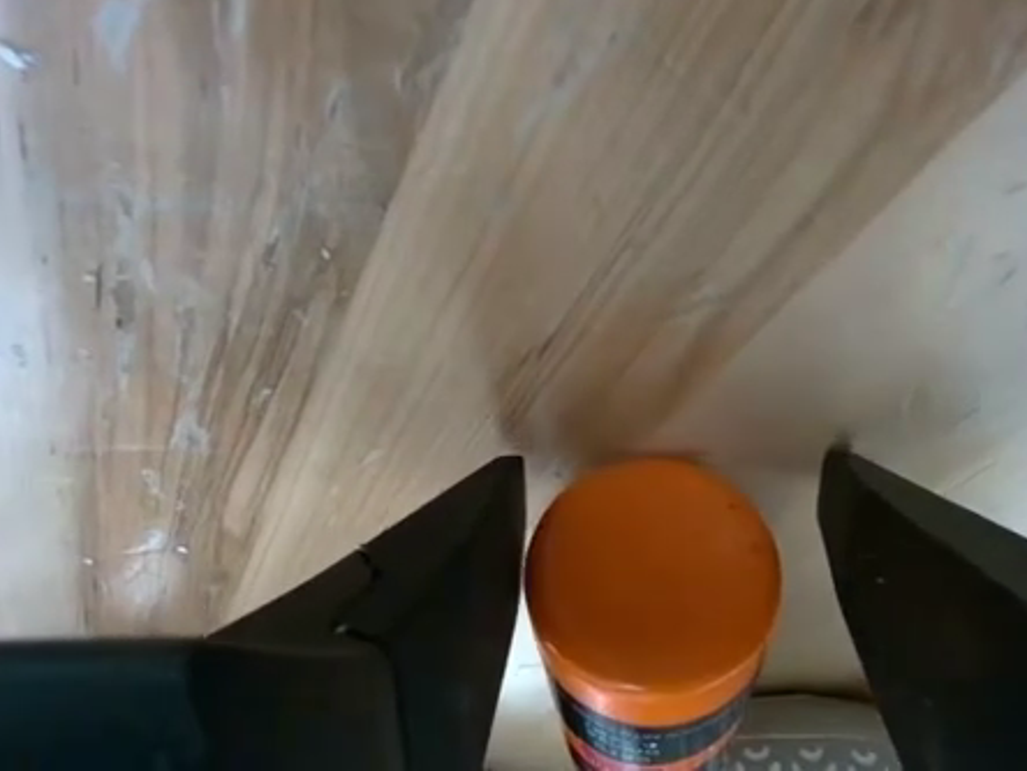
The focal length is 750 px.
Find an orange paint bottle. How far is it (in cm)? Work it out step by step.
Pixel: (653, 561)
Opposite edges: (530, 614), (776, 614)
Size in the image = 776 - 530 = 246 px
Physical size ≈ 3.0 cm
Depth = focal length * physical size / size in the image = 750 * 3.0 / 246 = 9.1 cm
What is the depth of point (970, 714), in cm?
7.0
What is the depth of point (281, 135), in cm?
7.0
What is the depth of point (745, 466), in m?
0.110
